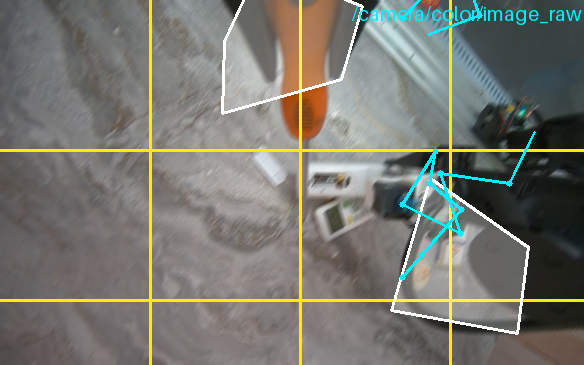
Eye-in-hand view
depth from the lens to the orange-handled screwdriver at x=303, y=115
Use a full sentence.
The distance from the camera to the orange-handled screwdriver at x=303, y=115 is 87 millimetres.

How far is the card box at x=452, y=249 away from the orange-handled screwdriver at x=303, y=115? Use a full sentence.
The vector from the card box at x=452, y=249 to the orange-handled screwdriver at x=303, y=115 has a length of 459 millimetres.

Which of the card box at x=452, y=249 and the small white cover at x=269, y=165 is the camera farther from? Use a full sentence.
Seen from the camera, of the card box at x=452, y=249 and the small white cover at x=269, y=165 the further one is the card box.

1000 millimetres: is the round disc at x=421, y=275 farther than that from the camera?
no

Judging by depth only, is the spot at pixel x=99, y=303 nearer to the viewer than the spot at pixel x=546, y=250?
no

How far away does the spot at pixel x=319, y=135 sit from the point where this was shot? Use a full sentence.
The camera is separated from the spot at pixel x=319, y=135 by 338 millimetres.

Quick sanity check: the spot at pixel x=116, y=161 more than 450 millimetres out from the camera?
no

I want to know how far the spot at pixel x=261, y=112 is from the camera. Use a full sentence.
From where the picture was taken, the spot at pixel x=261, y=112 is about 311 millimetres away.

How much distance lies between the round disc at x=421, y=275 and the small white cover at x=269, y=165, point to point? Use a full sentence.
The actual distance between the round disc at x=421, y=275 and the small white cover at x=269, y=165 is close to 355 millimetres.

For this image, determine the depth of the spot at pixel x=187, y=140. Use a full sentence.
In camera coordinates, the spot at pixel x=187, y=140 has a depth of 287 millimetres.

